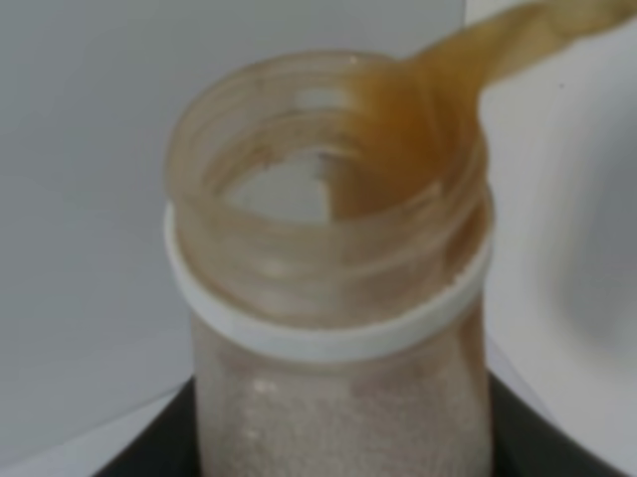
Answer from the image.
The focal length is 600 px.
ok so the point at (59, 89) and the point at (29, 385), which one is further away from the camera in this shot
point at (29, 385)
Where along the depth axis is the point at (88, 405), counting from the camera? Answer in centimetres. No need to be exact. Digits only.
45
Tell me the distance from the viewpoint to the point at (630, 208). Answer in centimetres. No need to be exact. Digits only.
30
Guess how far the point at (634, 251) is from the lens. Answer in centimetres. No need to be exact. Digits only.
30
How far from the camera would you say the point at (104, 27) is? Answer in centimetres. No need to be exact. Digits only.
29
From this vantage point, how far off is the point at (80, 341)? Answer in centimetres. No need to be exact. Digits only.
40
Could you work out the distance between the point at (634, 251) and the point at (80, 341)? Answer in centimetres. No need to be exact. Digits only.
33
